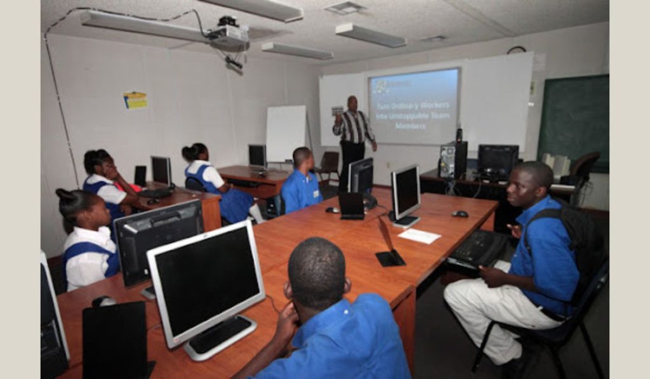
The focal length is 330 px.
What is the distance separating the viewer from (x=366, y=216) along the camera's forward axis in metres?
2.84

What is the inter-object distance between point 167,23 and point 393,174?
2.97 metres

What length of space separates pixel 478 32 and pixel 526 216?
12.0 ft

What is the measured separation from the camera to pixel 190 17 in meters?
3.41

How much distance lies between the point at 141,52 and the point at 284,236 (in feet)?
13.1

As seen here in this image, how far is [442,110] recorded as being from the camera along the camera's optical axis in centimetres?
602

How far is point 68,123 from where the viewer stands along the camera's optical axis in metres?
4.14

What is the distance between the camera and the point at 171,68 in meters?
5.05

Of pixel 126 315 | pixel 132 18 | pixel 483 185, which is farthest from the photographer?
pixel 483 185

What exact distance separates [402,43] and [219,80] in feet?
10.1

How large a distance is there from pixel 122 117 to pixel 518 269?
501 cm

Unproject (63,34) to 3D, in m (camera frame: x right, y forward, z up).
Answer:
(-3.15, 3.97, 1.86)

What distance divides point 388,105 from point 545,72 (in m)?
2.61

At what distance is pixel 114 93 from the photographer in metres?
4.51

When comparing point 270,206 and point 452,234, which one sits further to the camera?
point 270,206

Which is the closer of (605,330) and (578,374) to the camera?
(578,374)

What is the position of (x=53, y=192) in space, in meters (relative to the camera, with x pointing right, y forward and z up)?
(-3.37, 4.08, -0.04)

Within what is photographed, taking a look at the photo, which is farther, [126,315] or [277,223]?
[277,223]

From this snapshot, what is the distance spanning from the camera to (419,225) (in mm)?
2584

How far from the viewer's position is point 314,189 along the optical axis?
11.2 ft

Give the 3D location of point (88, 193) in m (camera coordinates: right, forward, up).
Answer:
(-1.38, 1.92, -0.02)

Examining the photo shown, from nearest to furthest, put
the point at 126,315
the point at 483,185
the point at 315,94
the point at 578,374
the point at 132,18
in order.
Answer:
the point at 126,315 < the point at 578,374 < the point at 132,18 < the point at 483,185 < the point at 315,94

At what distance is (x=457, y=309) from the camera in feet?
6.86
